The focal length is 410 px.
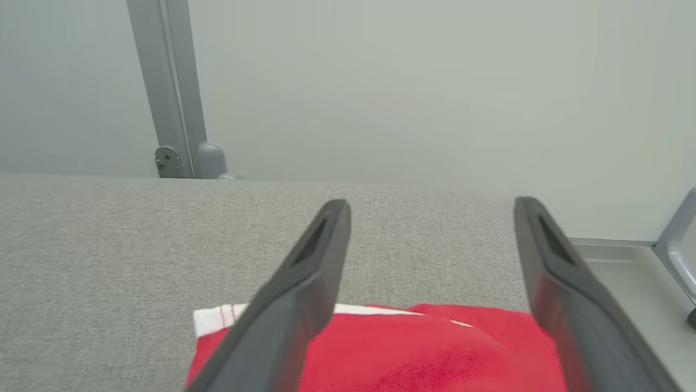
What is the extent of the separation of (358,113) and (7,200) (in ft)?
1.315

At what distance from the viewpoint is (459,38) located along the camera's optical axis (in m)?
0.532

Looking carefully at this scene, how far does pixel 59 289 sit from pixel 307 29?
1.277 ft

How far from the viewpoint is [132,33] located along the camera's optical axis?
553mm

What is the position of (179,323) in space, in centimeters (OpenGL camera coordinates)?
(-10.5, -8.0, -28.2)

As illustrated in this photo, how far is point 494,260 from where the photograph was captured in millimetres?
353

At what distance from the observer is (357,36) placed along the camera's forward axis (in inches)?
21.07

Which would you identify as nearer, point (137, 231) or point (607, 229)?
point (137, 231)

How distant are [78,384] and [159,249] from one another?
0.331 ft

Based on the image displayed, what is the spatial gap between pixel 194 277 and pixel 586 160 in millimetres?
651

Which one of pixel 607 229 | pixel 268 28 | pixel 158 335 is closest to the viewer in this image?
pixel 158 335

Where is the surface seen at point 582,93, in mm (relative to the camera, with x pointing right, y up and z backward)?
(366, 161, -583)

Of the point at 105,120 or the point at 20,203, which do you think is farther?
the point at 105,120

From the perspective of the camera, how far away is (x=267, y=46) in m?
0.553

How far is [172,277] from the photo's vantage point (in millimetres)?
307

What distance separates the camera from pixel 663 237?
81.4cm

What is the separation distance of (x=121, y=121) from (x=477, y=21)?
1.726ft

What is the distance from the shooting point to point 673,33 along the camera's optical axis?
51.7 centimetres

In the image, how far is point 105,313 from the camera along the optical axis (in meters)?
0.283

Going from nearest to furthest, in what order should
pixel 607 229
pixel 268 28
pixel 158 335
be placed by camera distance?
pixel 158 335 → pixel 268 28 → pixel 607 229

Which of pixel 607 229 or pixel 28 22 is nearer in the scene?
pixel 28 22

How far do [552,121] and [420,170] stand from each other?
0.230 metres

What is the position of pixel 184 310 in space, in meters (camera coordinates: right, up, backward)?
(-0.105, -0.074, -0.289)
